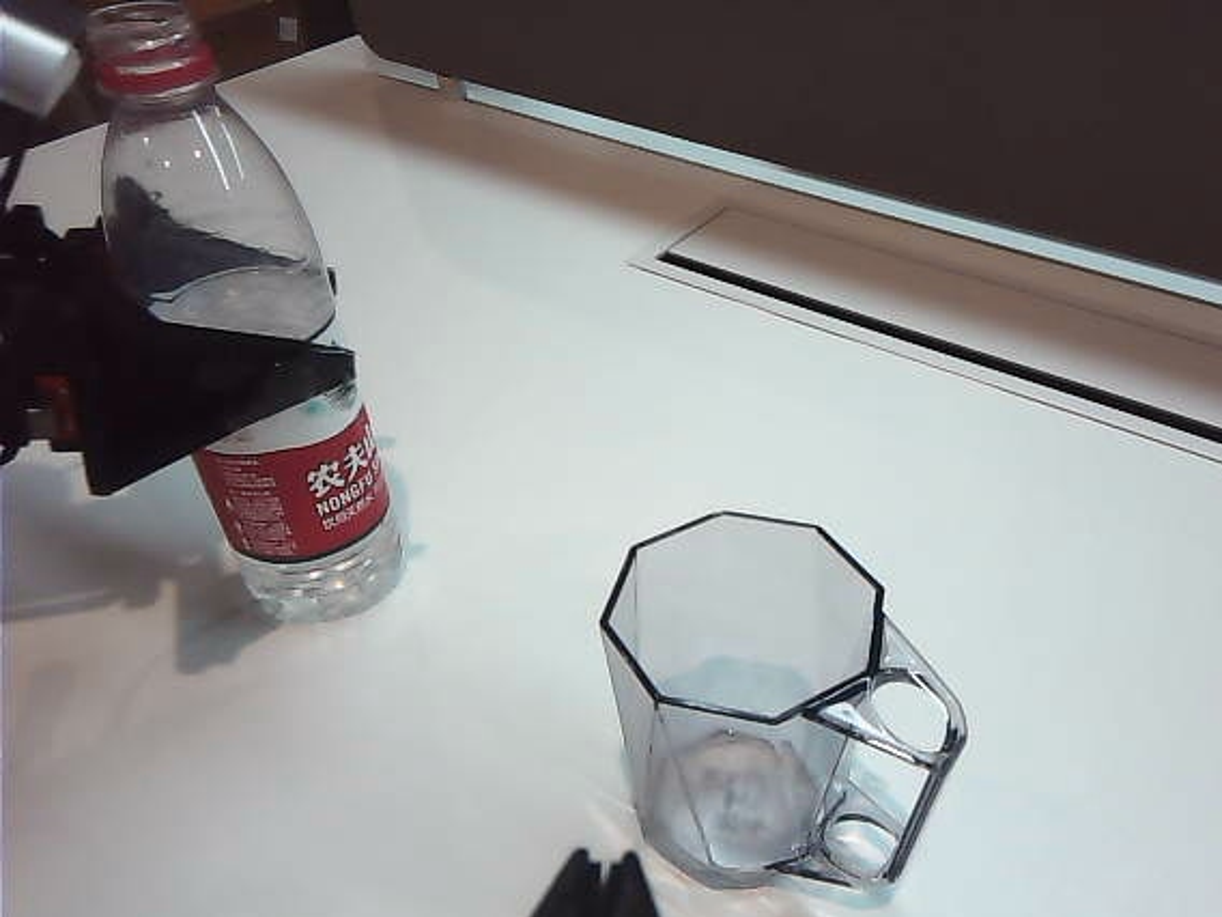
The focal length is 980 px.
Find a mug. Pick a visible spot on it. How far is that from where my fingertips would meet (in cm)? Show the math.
Where the fingertips would meet: pixel (609, 894), depth: about 9.6 cm
Mug: pixel (743, 687), depth: about 33.6 cm
Ahead = object depth - fingertip depth = 33.6 - 9.6 = 24.0 cm
Right of the fingertips: about 2.4 cm
Down from the fingertips: about 2.3 cm
Distance = sqrt(ahead^2 + right^2 + down^2) = sqrt(24.0^2 + 2.4^2 + 2.3^2) = 24.2 cm
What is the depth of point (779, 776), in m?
0.28
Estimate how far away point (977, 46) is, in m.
0.56
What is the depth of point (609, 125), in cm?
76.8
